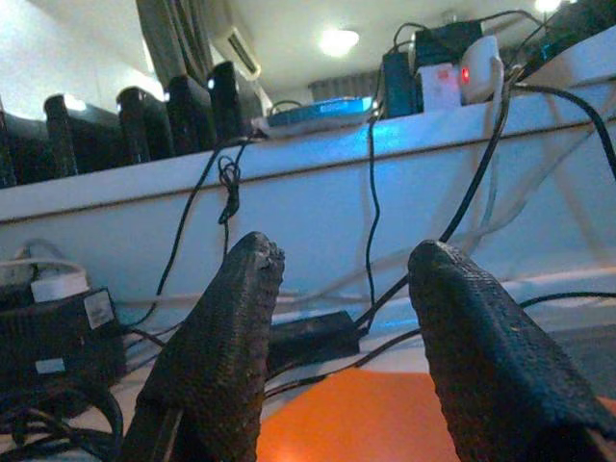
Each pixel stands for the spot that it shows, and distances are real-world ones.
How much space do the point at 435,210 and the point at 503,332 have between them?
0.371 meters

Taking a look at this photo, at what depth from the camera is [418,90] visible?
47.2 centimetres

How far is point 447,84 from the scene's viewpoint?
0.454 metres

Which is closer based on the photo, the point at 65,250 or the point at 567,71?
the point at 567,71

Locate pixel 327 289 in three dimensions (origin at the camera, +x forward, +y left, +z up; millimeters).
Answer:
(442, -21, -65)

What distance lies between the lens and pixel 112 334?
43.5 cm

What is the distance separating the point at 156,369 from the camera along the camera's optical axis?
0.065 meters

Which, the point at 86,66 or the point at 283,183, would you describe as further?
the point at 86,66

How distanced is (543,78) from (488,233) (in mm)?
170

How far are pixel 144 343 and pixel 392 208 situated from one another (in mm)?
325

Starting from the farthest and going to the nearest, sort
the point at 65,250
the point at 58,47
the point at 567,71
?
the point at 58,47
the point at 65,250
the point at 567,71

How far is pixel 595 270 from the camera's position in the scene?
42.7 cm

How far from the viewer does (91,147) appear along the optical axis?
521 millimetres

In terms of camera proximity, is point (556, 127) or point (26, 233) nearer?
point (556, 127)

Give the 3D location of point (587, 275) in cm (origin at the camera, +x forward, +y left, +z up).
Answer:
(42.3, -30.7, -4.8)

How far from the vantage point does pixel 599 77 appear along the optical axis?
368 millimetres

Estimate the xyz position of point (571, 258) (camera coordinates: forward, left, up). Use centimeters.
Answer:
(42.9, -29.2, -3.0)

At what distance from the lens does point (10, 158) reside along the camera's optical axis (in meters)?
0.523

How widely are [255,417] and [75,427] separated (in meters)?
0.326

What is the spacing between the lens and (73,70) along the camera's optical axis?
83.0 centimetres

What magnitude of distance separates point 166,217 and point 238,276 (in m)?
0.407

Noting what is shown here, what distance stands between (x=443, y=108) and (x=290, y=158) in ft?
0.638

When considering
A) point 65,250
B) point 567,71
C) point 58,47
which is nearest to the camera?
point 567,71
